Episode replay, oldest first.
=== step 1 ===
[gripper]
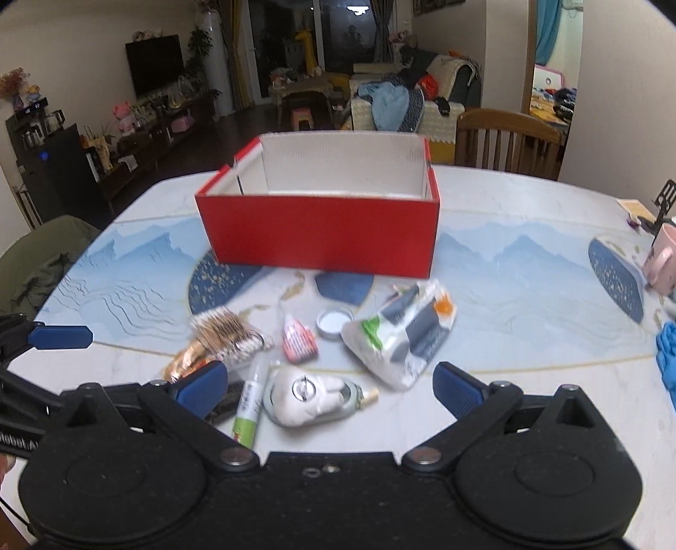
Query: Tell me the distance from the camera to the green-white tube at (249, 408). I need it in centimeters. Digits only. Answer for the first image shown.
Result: 24.0
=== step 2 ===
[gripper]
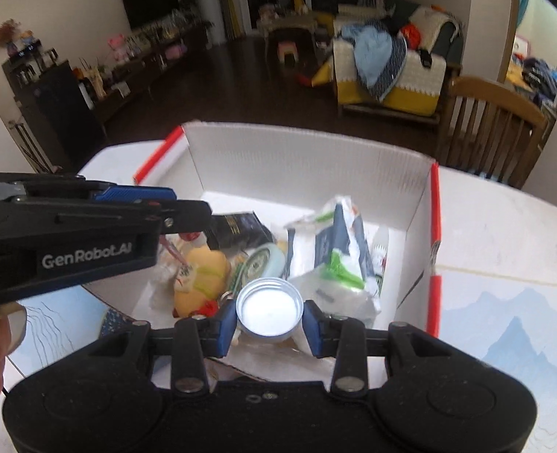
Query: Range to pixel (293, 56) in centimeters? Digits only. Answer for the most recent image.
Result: 271.0
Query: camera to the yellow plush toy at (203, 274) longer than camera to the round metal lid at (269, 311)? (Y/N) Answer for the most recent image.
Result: Y.
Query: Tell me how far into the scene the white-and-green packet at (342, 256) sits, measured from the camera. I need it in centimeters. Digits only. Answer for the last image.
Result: 18.2
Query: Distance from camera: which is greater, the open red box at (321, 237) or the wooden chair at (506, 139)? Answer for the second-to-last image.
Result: wooden chair
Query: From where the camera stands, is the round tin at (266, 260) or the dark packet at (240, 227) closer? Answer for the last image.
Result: round tin
